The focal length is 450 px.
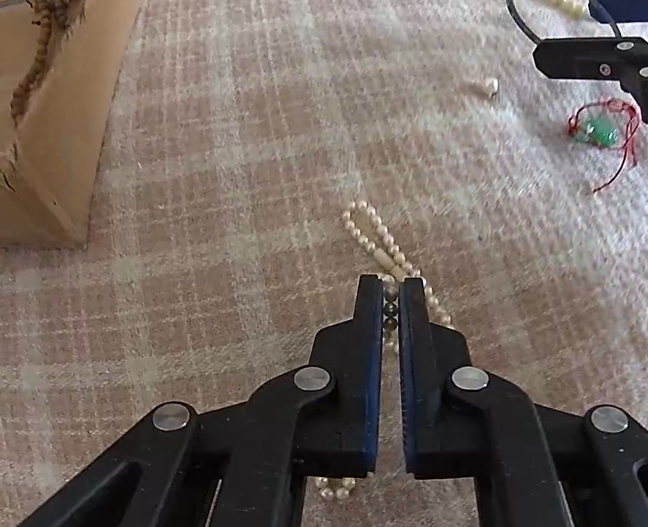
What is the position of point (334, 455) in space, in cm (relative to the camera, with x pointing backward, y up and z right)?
(-7.4, -3.4, 0.1)

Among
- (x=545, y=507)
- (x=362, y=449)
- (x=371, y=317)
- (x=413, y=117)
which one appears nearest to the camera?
(x=545, y=507)

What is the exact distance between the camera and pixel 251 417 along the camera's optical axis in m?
0.076

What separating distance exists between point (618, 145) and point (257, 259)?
19.3cm

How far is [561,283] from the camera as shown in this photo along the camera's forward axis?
0.559 ft

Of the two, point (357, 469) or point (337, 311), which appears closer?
point (357, 469)

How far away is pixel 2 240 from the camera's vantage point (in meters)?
0.151

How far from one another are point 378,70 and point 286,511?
0.196m

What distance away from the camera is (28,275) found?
6.35 inches

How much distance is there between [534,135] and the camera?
0.196 meters

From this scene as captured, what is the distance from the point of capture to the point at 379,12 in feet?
0.719

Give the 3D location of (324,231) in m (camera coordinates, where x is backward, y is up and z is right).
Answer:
(-0.175, 0.012, 0.000)

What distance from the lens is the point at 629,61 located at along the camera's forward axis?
0.128m

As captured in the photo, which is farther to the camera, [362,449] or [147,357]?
[147,357]

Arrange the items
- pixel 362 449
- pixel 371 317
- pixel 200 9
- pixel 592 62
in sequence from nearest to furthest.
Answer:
pixel 362 449
pixel 371 317
pixel 592 62
pixel 200 9

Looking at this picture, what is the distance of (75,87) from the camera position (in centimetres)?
13.6

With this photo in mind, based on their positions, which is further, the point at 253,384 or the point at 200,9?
the point at 200,9

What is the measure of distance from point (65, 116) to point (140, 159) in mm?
49

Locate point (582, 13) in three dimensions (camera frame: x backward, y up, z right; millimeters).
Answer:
(-233, 164, 173)

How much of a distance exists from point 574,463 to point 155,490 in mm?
68

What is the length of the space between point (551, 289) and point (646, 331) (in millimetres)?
54

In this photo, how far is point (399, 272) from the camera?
0.561 feet
